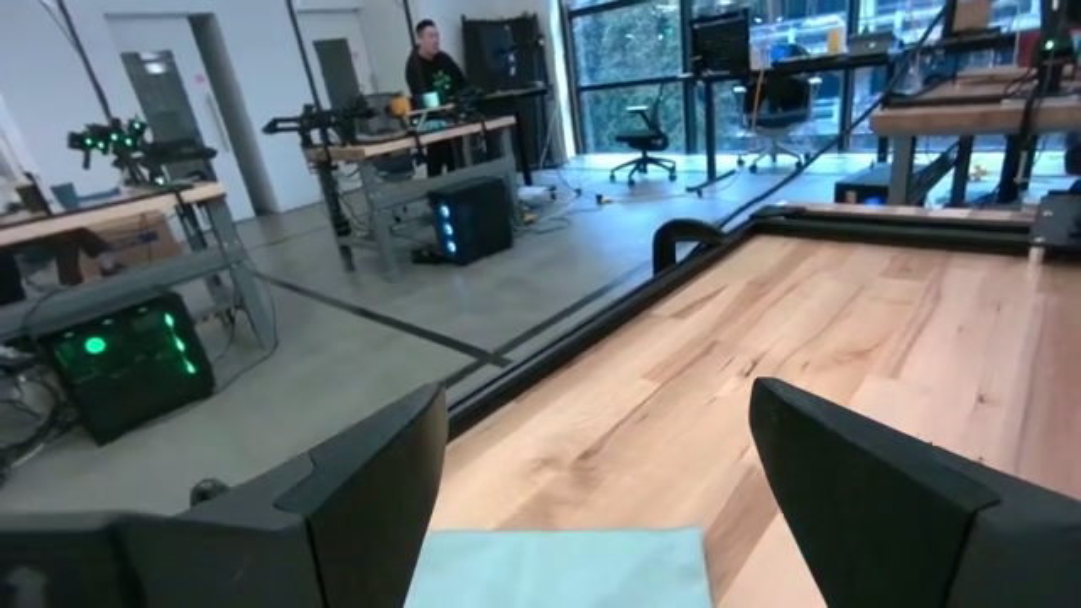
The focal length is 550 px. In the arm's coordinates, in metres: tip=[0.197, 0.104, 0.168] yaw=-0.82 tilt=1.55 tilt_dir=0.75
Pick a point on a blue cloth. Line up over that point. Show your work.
Blue cloth: at (613, 568)
Spot straight below the gripper: below the image
Error right in the image ≈ 0.008 m
Error up in the image ≈ 0.125 m
Image right, in the arm's axes = (cos(yaw), sin(yaw)) = (cos(-0.82), sin(-0.82)) = (0.682, -0.731)
Image up, in the arm's axes = (-sin(yaw), cos(yaw)) = (0.731, 0.682)
Move = error right × image right + error up × image up = 0.008 × (0.682, -0.731) + 0.125 × (0.731, 0.682) = (0.097, 0.079) m
Target = tip + move = (0.197, 0.104) + (0.097, 0.079) = (0.294, 0.183) m
Distance to move = √(0.097² + 0.079²) = 0.125 m
Already lined up (within 0.02 m)? 0.125 ≥ 0.02, so no
